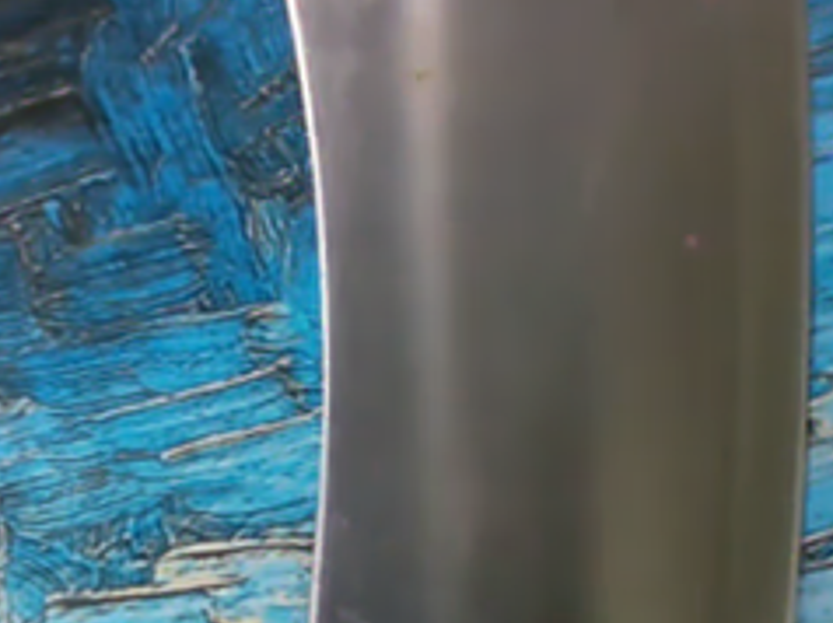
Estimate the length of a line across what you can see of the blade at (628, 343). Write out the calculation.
Physical size ≈ 7.6 cm
Endpoints: (326, 354), (802, 337)
Size in pixels = √((802 − 326)² + (354 − 337)²) = 476 px
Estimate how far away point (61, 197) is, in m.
0.266
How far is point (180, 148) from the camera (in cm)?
26.5
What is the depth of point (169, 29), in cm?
26.4
